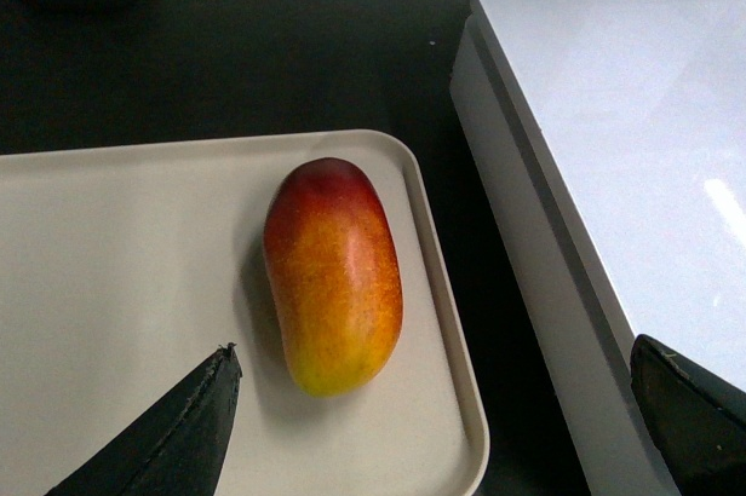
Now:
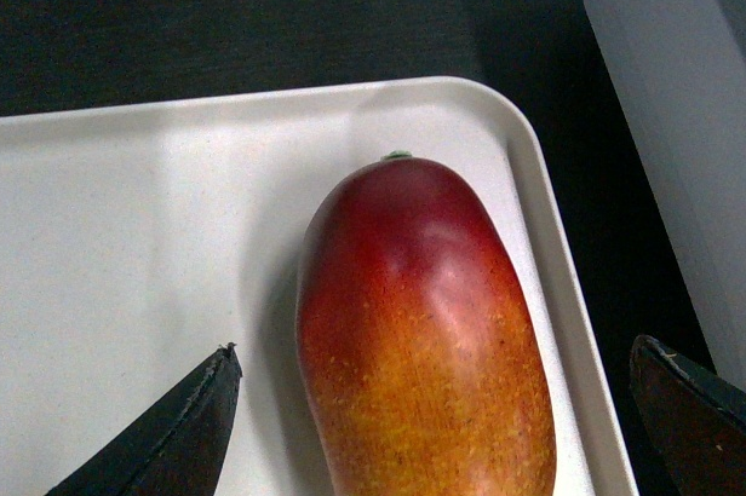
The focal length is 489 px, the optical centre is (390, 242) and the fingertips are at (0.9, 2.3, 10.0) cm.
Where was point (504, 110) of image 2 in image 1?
[400, 149]
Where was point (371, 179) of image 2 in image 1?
[308, 164]
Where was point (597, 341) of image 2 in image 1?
[448, 271]
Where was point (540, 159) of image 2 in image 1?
[419, 175]
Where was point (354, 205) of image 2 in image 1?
[296, 175]
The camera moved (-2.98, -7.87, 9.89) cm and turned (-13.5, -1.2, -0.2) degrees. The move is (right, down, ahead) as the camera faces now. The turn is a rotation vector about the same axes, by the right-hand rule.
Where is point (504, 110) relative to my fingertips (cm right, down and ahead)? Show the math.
Match in image 1: (400, 149)
Lens distortion: small
With the camera's turn undone = (400, 149) rotated by (13.5, 1.2, 0.2) degrees = (412, 21)
Shift in x = 412 - 504 = -92 px
Pixels from centre = 412 - 390 = 22 px
Depth = (focal length * move right - pixels from centre * move ahead) / shift = (489 * (-2.98) - 22 * 9.89) / (-92) = (-1457.22 - 217.58) / (-92) = -1674.8 / (-92) = 18.2 cm
Right of the camera = (x - centre x) * depth / focal length = (504 - 390) * 18.2 / 489 = 4.2 cm
Down from the camera = (y - centre y) * depth / focal length = (110 - 242) * 18.2 / 489 = -4.9 cm
Offset = (right, down, depth) - fingertips = (4.2, -4.9, 18.2) - (0.9, 2.3, 10.0) = (3.3, -7.2, 8.2) cm
Between the fingers? no
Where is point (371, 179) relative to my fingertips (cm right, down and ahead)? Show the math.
Match in image 1: (308, 164)
Lens distortion: small
With the camera's turn undone = (308, 164) rotated by (13.5, 1.2, 0.2) degrees = (314, 39)
Shift in y = 39 - 179 = -140 px
Pixels from centre = 39 - 242 = -203 px
Depth = (focal length * move down - pixels from centre * move ahead) / shift = (489 * (-7.87) - (-203) * 9.89) / (-140) = (-3848.43 - (-2007.67)) / (-140) = -1840.76 / (-140) = 13.1 cm
Right of the camera = (x - centre x) * depth / focal length = (371 - 390) * 13.1 / 489 = -0.5 cm
Down from the camera = (y - centre y) * depth / focal length = (179 - 242) * 13.1 / 489 = -1.7 cm
Offset = (right, down, depth) - fingertips = (-0.5, -1.7, 13.1) - (0.9, 2.3, 10.0) = (-1.4, -4.0, 3.1) cm
Between the fingers? no
